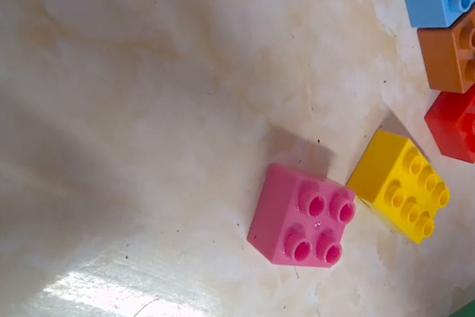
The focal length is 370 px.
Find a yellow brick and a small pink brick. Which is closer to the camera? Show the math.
Yellow brick: at (395, 181), depth ≈ 15.9 cm
Small pink brick: at (307, 209), depth ≈ 12.7 cm
Comparison: 12.7 < 15.9
Answer: small pink brick
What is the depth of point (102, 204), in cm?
11.0
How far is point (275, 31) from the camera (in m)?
0.129
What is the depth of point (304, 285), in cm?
16.9
